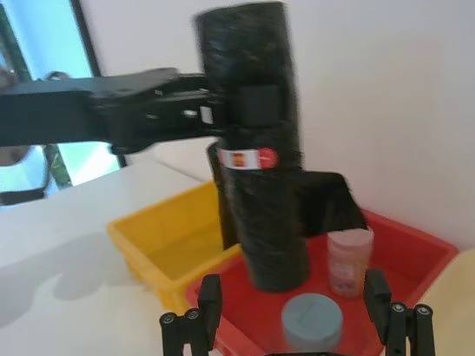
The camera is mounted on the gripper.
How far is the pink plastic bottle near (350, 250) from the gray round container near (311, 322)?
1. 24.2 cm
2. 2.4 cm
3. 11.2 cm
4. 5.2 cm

3. 11.2 cm

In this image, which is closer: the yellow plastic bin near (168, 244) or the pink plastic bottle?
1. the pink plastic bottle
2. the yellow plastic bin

1. the pink plastic bottle

